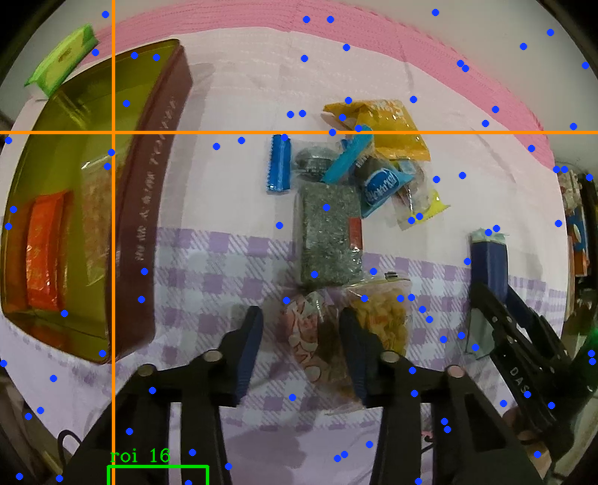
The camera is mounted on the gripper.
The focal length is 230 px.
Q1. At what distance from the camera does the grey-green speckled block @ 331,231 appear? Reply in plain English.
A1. Roughly 0.122 m from the viewpoint.

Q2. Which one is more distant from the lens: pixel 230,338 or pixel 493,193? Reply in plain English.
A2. Pixel 493,193.

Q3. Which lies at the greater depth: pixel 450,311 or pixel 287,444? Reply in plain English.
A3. My answer is pixel 450,311.

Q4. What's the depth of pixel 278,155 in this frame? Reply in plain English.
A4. Close to 0.137 m.

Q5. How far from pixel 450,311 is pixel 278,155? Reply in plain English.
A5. My estimate is 0.176 m.

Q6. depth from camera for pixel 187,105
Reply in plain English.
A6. 0.144 m or so.

